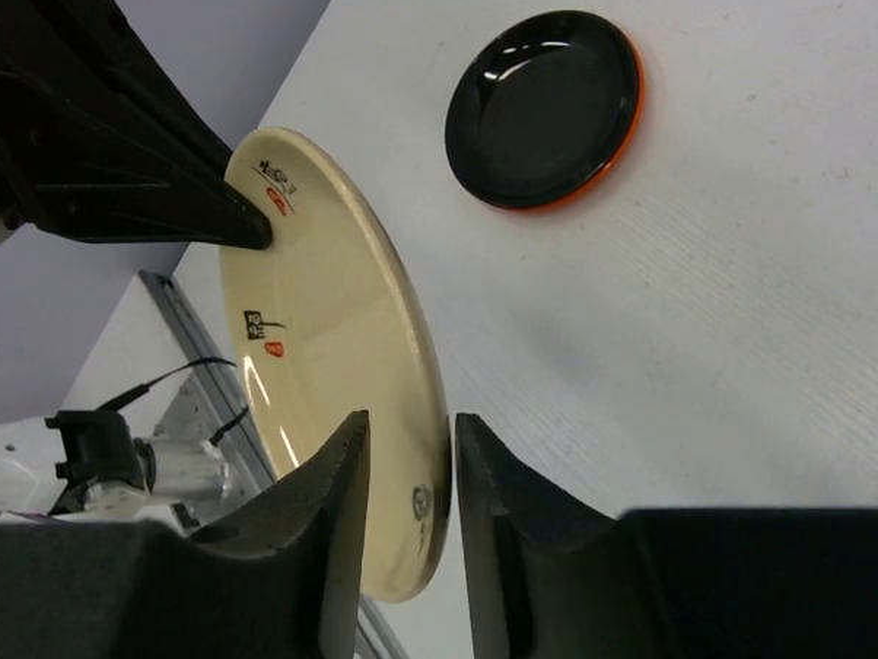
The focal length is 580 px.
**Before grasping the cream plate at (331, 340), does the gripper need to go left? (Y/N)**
Y

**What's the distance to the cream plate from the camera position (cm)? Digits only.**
21.2

